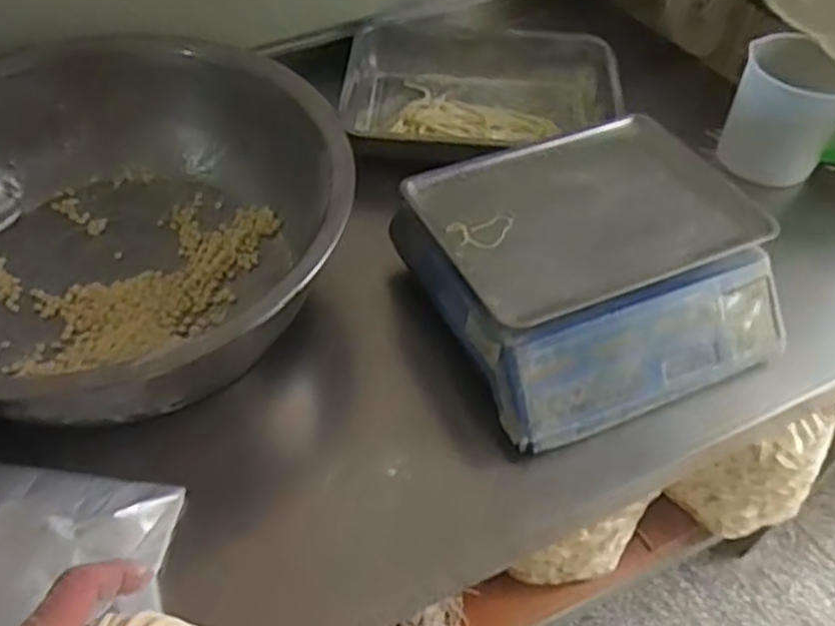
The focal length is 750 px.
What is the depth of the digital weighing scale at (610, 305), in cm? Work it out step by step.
Edges: (456, 339), (768, 213)
Physical size ≈ 37.1 cm
Size in the image = √((768 - 456)² + (339 - 213)²) = 336 px
Depth = focal length · physical size / size in the image = 750 · 37.1 / 336 = 82.8 cm
